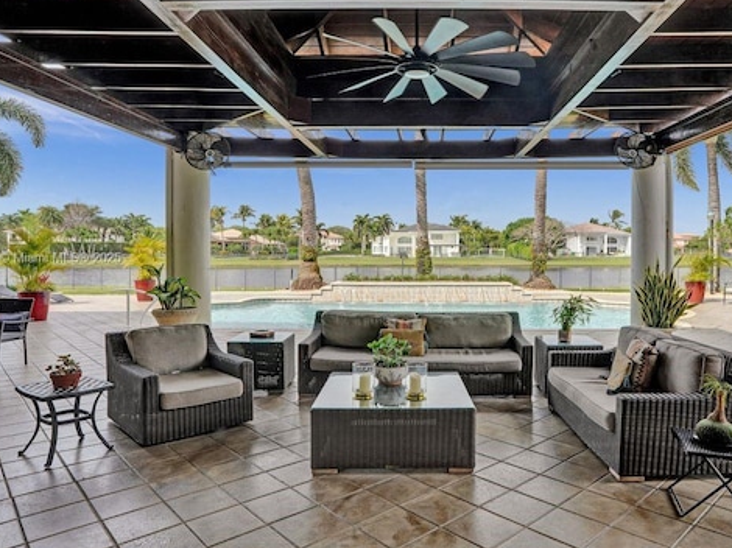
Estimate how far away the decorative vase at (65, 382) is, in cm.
367.6
